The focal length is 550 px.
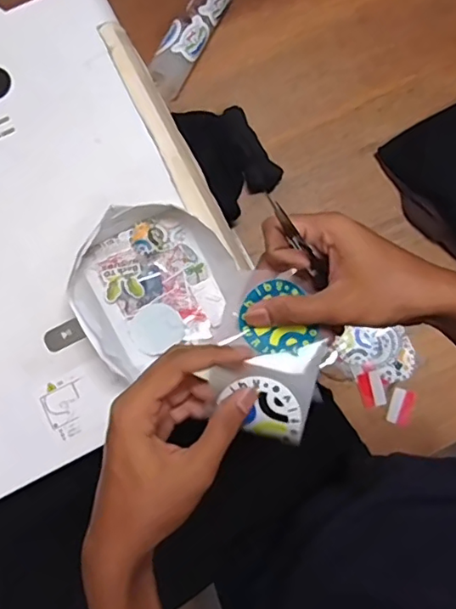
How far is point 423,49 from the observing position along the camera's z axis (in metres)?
0.827

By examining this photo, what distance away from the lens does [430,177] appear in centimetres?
73.7

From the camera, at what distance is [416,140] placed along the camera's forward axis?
2.398 feet

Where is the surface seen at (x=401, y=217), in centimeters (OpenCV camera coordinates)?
(24.5, -12.4, 78.0)

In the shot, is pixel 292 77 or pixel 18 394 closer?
pixel 18 394

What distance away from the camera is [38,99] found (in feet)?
2.056

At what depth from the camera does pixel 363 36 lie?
2.703 ft

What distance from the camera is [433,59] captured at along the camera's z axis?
825 millimetres

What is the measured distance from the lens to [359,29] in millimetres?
824

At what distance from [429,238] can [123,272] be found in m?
0.440

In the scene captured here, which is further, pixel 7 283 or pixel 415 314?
pixel 7 283

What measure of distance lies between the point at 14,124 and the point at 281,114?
38.3 centimetres

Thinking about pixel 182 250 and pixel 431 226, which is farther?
pixel 431 226

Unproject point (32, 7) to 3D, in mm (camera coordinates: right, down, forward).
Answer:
(-231, -352, 647)

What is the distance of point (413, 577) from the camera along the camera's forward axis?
1.238 feet

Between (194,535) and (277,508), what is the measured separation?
0.110 meters

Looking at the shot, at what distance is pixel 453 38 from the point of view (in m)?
0.824

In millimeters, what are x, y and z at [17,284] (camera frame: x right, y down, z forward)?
(-231, -21, 604)

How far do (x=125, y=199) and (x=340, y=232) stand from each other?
319 mm

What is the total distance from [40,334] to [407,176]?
0.521 metres

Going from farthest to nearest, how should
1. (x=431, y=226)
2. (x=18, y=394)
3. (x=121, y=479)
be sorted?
(x=431, y=226)
(x=18, y=394)
(x=121, y=479)

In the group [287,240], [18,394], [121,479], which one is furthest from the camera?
[18,394]

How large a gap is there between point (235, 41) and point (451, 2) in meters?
0.329
